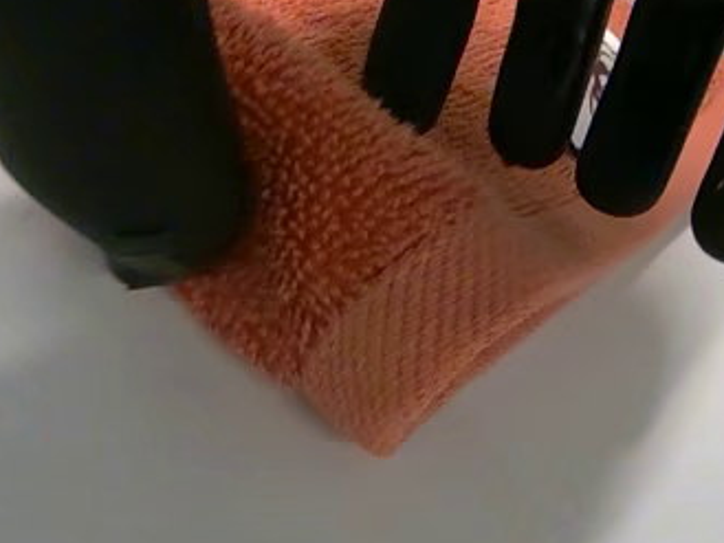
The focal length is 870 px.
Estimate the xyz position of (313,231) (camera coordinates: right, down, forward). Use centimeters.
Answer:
(-0.6, -0.5, 11.4)

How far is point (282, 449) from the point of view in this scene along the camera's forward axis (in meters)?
0.115

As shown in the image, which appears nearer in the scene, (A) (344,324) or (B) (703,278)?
(A) (344,324)

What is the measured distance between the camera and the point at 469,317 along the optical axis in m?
0.111

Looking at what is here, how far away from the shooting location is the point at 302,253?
11.5 cm

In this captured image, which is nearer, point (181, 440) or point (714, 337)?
point (181, 440)

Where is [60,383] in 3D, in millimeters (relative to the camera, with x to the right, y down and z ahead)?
(-36, 13, 109)

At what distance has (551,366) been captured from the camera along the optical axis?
5.81 inches

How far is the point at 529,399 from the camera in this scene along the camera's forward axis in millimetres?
140

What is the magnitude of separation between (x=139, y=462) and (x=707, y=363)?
11.4 centimetres

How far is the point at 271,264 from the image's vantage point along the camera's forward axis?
11.6 cm

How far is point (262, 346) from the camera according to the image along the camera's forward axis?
0.118m

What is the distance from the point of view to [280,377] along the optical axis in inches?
4.70

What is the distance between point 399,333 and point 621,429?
0.176ft

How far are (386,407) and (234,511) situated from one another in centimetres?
2.3

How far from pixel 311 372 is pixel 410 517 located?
0.92 inches
